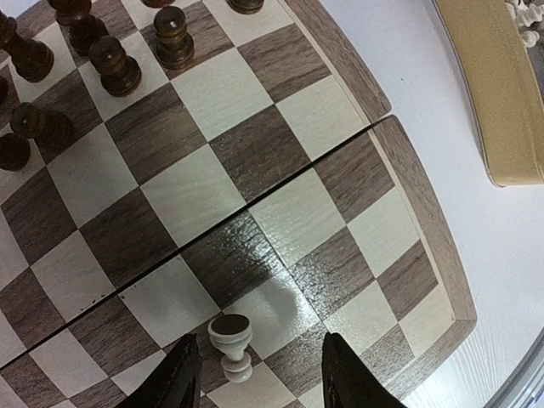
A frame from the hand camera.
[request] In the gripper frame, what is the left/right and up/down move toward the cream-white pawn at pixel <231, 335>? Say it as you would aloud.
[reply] left: eleven millimetres / up: five millimetres
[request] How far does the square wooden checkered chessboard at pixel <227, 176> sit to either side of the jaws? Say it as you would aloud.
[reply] left: fourteen millimetres
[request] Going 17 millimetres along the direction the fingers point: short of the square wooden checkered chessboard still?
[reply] yep
